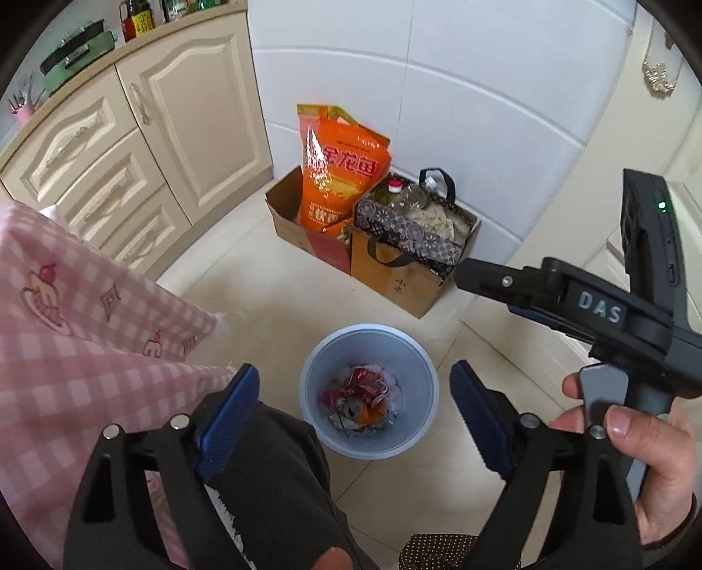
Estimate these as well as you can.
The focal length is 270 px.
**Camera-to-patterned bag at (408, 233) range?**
about 0.574 meters

